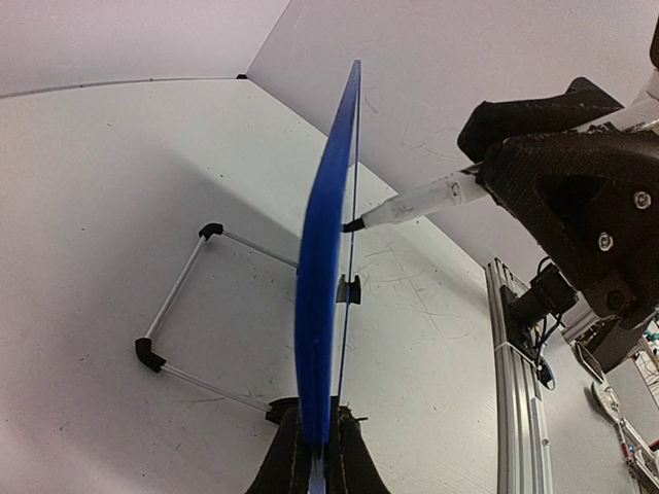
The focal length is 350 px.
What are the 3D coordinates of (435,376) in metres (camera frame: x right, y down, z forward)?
(0.132, 0.157, 0.371)

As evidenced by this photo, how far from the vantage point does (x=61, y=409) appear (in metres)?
0.15

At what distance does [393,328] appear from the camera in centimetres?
39.5

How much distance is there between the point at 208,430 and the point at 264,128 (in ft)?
1.71

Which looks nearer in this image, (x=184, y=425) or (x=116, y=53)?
(x=184, y=425)

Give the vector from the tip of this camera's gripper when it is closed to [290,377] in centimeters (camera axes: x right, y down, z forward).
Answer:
(-2.5, 5.9, 17.6)

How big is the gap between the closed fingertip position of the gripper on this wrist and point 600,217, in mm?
118

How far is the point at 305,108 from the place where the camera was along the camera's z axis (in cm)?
78.4

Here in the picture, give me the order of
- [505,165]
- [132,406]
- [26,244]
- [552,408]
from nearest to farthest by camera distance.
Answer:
[505,165] → [132,406] → [26,244] → [552,408]

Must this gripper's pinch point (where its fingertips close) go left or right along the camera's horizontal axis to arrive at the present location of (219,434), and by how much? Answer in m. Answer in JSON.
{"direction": "left", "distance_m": 0.067}

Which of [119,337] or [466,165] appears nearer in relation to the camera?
[119,337]

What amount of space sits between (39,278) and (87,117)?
0.24 metres

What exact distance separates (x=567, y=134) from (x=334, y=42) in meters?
0.75

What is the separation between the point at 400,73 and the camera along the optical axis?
684 millimetres

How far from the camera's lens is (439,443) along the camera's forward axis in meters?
0.30

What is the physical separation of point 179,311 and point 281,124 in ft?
1.66

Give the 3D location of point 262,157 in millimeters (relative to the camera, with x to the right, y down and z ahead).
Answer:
(-88, -125, 514)

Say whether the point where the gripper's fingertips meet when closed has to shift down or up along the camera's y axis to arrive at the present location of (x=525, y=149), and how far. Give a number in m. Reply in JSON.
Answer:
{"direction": "up", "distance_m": 0.076}

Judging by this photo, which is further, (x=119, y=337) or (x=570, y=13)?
(x=570, y=13)

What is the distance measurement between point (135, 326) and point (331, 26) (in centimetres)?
74.4

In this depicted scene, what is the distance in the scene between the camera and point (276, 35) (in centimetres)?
74.8

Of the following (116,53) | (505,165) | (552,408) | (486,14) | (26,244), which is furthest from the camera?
(486,14)

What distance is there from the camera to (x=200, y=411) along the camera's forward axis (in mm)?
206

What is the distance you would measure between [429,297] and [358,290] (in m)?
0.15

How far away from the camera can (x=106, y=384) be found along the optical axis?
0.18m

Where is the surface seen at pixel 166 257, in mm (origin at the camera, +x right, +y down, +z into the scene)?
(-133, 15, 283)

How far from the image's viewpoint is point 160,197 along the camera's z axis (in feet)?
1.08
